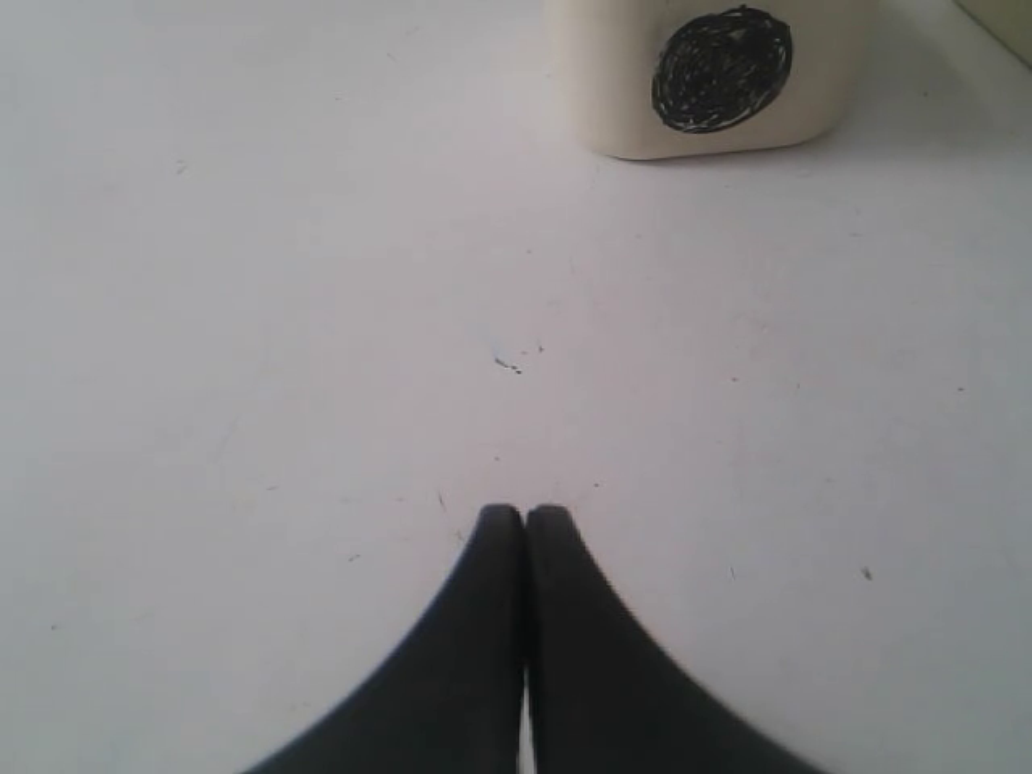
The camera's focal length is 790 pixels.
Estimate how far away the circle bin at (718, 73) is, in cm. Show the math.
True span ~ 14.4 cm
Edge pixels: (561, 79), (853, 79)
Span in pixels = 853 - 561 = 292 px
Distance = focal length * true span / span in pixels = 790 * 14.4 / 292 = 39.0 cm
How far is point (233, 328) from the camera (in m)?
0.35
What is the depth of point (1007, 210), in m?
0.38
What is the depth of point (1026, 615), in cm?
23.4
